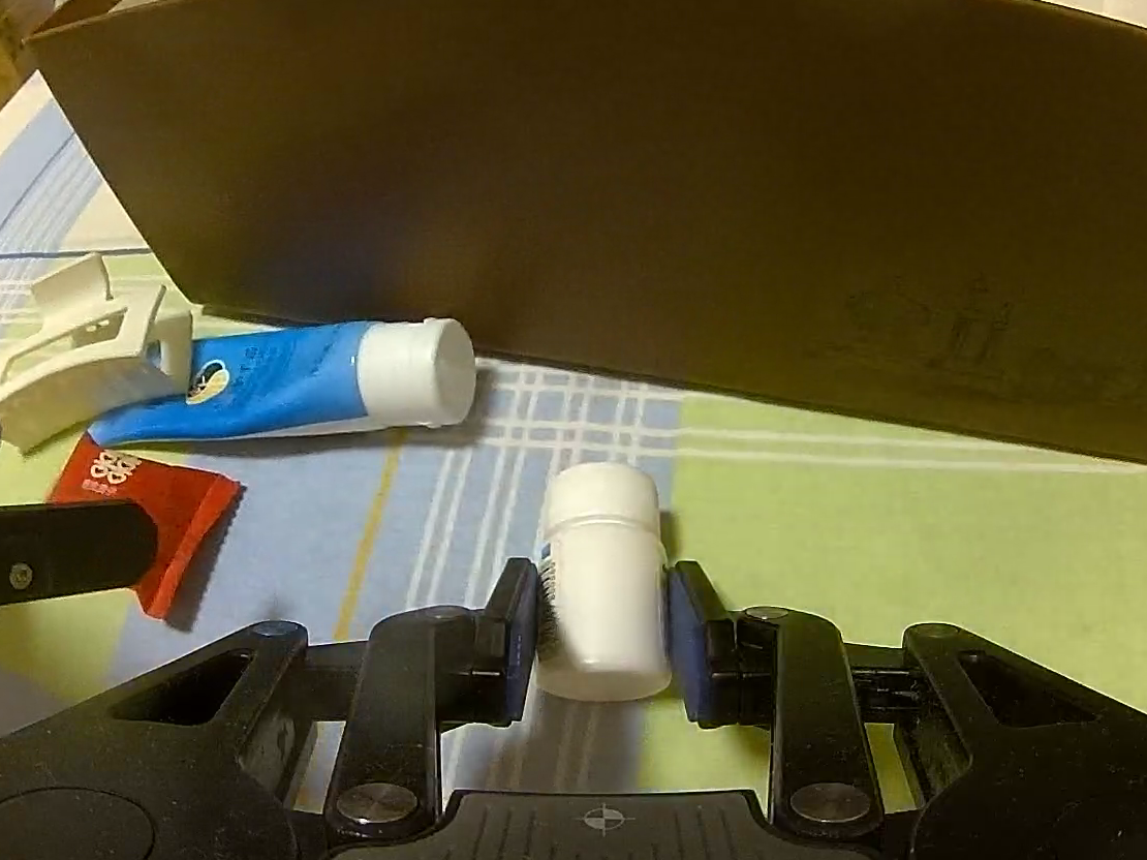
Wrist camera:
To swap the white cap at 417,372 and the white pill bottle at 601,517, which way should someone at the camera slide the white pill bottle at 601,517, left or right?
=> Left.
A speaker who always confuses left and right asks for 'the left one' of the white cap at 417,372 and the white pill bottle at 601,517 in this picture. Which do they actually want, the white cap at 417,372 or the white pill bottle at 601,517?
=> The white pill bottle.
